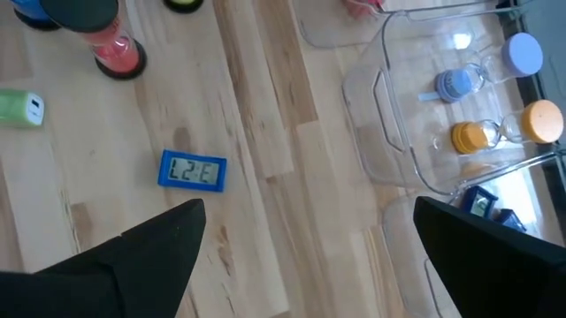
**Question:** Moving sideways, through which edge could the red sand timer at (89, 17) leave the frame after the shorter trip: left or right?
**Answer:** left

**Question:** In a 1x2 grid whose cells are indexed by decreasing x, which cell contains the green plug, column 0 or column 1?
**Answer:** column 1

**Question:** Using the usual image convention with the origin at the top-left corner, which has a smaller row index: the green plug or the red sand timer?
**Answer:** the red sand timer

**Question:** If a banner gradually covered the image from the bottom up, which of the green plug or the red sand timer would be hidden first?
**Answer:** the green plug

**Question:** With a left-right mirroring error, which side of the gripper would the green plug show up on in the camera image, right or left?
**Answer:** right

